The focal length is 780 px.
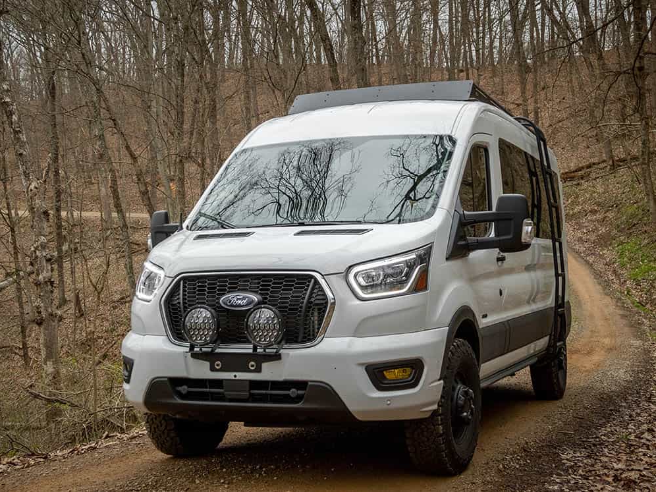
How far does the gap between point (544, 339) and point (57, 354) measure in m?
9.28

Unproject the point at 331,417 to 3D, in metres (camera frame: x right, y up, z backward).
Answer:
(0.02, -1.03, -4.67)

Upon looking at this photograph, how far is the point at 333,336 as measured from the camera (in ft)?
15.1

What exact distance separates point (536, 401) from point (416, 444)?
3910 millimetres

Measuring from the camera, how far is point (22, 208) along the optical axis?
37.2m

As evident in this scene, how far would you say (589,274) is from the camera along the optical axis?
851 inches

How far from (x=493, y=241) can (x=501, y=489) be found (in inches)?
65.1

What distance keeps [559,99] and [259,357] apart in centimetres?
4492

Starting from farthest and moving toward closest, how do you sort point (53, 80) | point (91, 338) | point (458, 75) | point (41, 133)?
point (458, 75) > point (41, 133) > point (53, 80) > point (91, 338)

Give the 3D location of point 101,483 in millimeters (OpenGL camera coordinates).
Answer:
(-1588, -1669, -5473)

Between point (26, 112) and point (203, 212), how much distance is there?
20555 millimetres

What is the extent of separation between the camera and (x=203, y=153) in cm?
1869

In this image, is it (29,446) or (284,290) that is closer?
(284,290)

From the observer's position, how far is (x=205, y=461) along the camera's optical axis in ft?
19.2

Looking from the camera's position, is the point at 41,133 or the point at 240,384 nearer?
the point at 240,384

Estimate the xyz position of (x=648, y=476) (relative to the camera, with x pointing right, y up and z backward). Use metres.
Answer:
(2.17, -1.56, -5.27)

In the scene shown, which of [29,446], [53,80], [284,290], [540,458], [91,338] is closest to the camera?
[284,290]

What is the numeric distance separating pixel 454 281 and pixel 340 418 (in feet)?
4.02

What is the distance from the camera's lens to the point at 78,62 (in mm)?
18391

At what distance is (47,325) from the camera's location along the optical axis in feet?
45.7

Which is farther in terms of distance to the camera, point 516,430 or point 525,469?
point 516,430

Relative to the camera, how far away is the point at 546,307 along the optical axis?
7863 millimetres

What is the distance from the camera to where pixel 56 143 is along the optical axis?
2134 cm
